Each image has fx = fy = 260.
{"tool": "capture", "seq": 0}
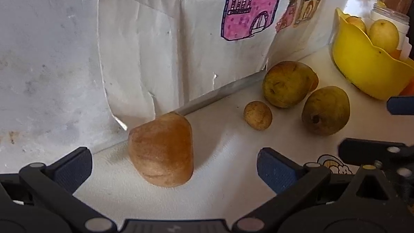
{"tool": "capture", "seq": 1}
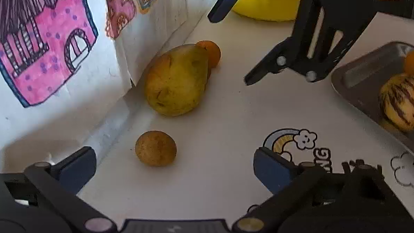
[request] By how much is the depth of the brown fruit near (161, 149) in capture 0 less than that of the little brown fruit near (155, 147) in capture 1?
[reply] 3.0 cm
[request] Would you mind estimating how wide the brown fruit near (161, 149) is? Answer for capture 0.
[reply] 4.0 cm
